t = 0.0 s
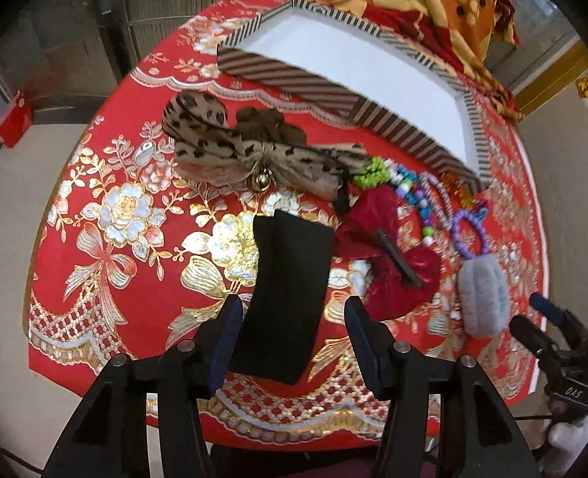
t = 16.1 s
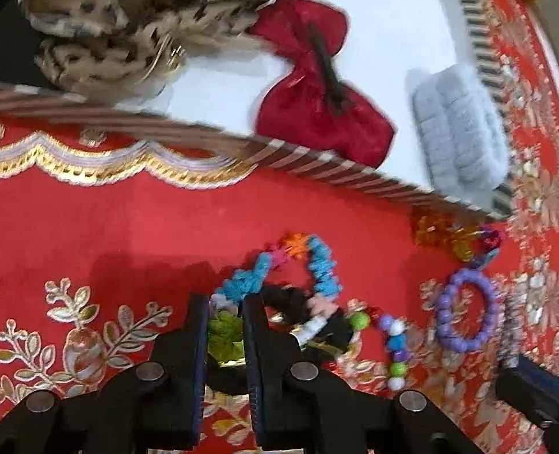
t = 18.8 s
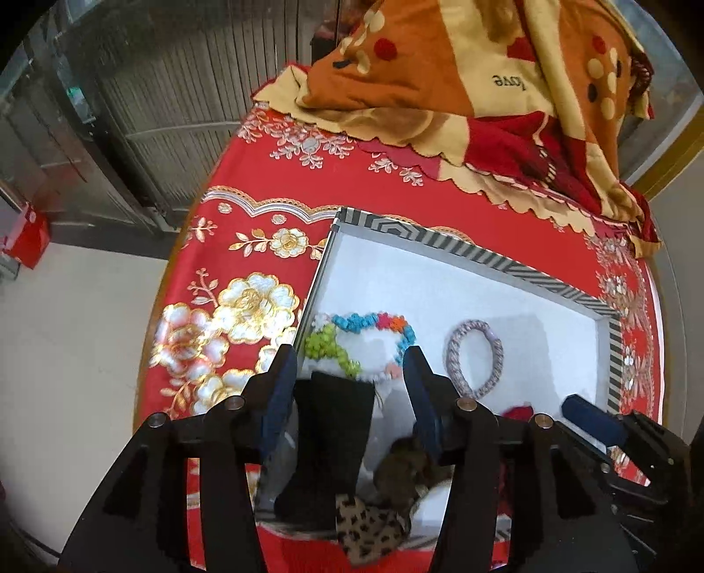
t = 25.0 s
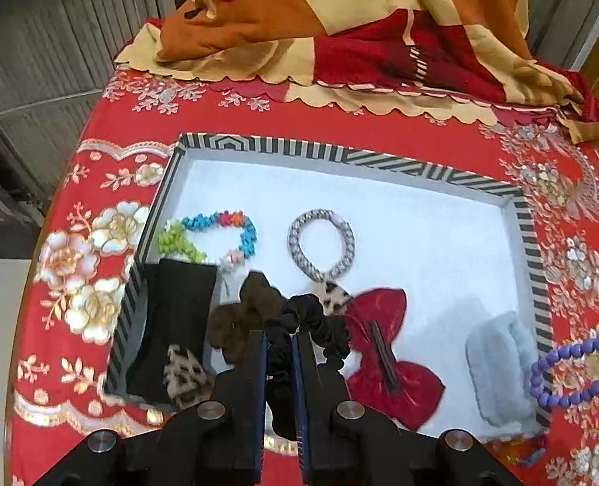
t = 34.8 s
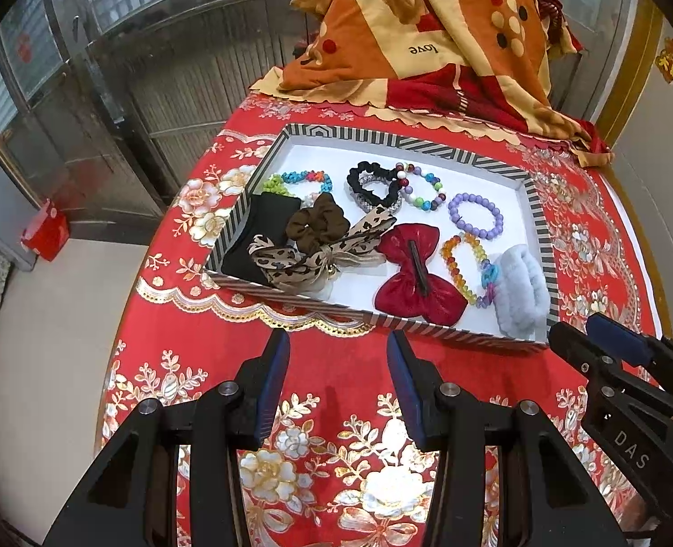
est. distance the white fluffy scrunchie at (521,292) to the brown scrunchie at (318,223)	18.7 cm.
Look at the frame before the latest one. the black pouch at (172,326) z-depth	21.5 cm.
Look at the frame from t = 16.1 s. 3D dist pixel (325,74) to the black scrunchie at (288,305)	11.6 cm.
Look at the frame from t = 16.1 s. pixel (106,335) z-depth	13.6 cm.
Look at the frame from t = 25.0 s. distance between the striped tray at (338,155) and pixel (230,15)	26.3 cm.
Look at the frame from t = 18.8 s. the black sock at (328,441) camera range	14.0 cm.
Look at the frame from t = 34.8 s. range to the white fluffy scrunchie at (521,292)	19.9 cm.
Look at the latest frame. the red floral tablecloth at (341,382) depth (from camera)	21.7 cm.
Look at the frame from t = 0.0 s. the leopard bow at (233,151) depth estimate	13.5 cm.
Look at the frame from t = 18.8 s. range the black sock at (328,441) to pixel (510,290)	20.1 cm.
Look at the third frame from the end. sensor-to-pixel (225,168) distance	22.7 cm.
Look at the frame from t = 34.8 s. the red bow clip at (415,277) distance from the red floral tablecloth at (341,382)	11.1 cm.
